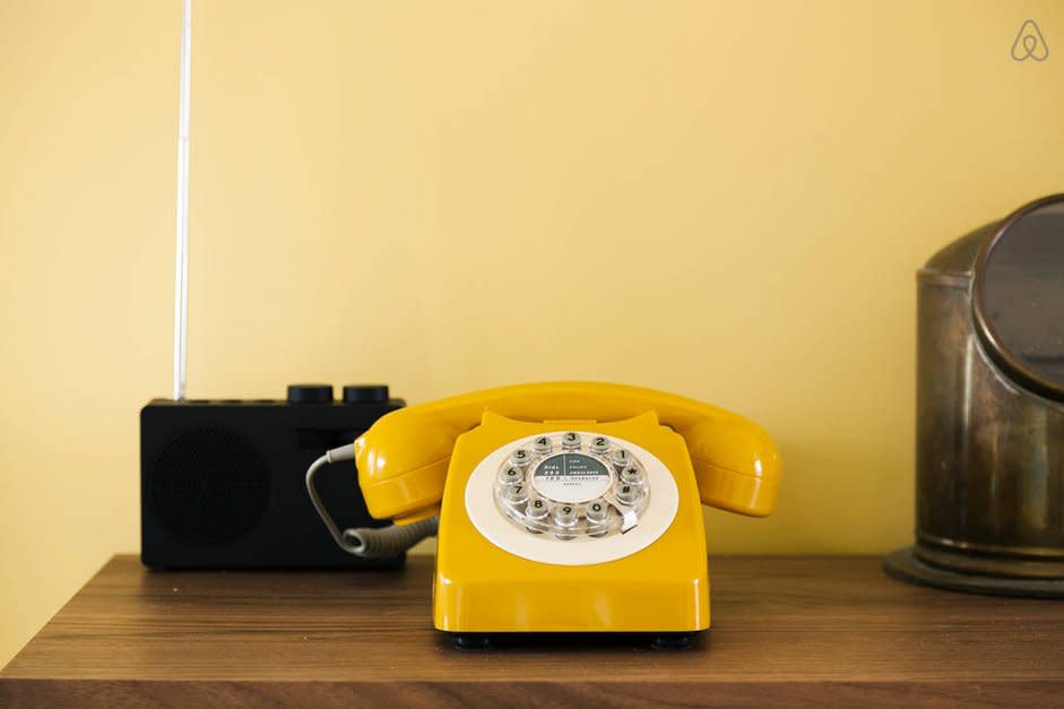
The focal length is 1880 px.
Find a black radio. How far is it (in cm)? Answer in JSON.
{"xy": [251, 480], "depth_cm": 112.2}
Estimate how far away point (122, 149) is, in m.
1.21
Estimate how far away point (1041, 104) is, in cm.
123.5
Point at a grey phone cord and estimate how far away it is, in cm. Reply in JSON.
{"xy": [366, 534], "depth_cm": 110.8}
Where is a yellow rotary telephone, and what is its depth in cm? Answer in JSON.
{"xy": [563, 504], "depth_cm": 98.0}
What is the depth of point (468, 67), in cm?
121.3
